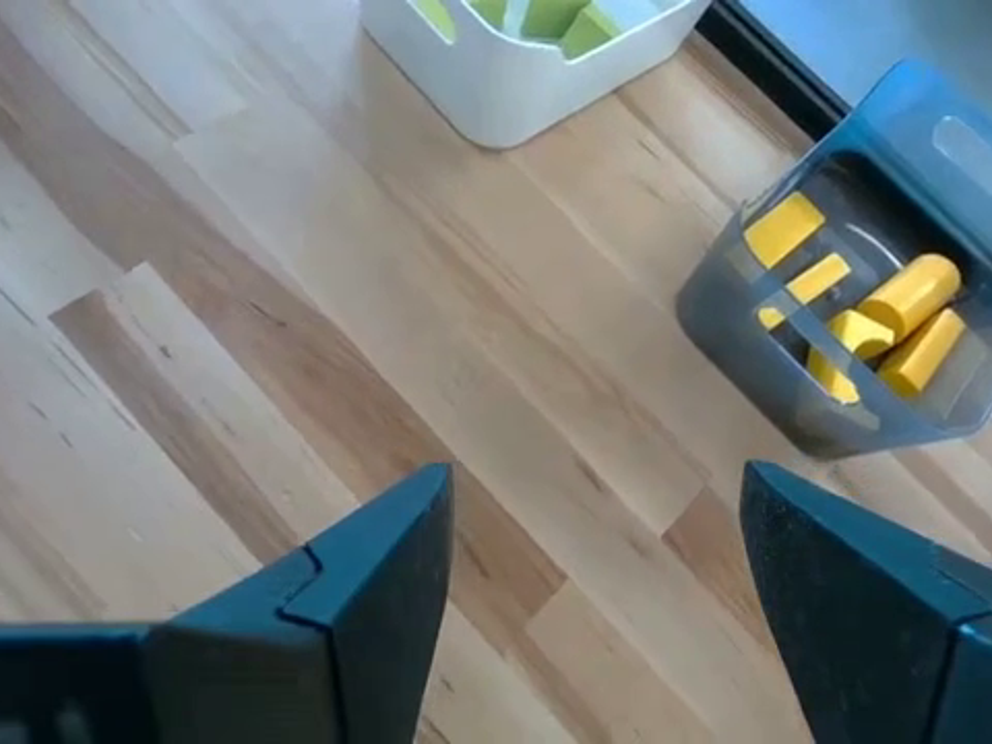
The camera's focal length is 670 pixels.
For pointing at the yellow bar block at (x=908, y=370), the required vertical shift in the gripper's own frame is down.
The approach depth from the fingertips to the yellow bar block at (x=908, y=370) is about 23.1 centimeters.
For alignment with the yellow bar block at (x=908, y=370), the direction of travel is right.
